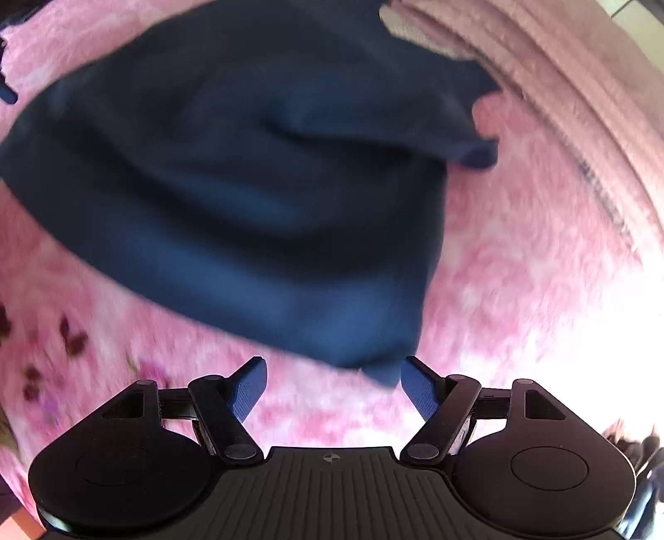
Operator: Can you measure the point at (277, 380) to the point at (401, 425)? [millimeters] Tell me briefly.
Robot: They're about 103mm apart.
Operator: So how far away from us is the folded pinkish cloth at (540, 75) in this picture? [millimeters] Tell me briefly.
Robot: Around 380mm.
